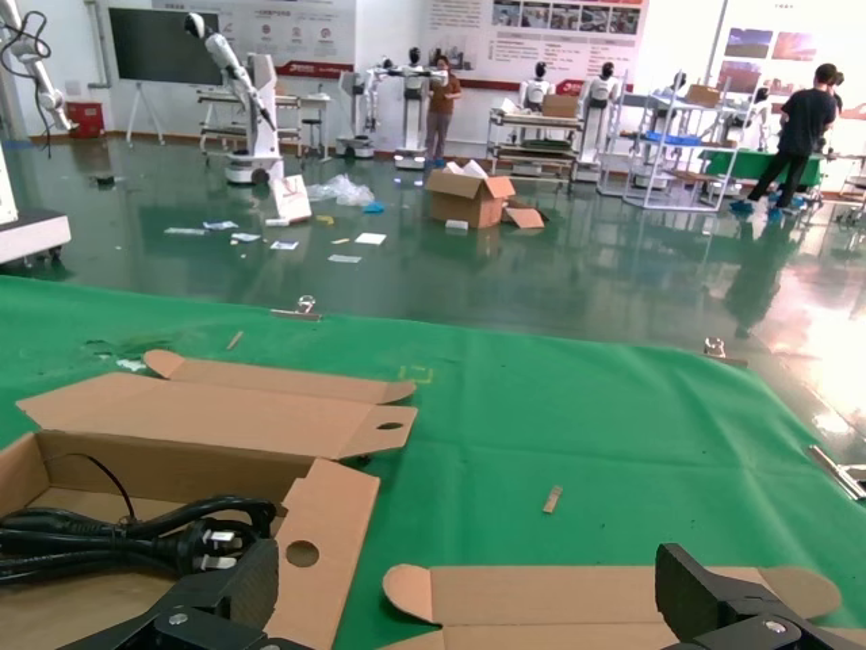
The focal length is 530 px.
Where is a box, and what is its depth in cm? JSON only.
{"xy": [462, 197], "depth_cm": 403.1}
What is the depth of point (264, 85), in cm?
424.8
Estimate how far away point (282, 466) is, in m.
0.40
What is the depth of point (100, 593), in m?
0.33
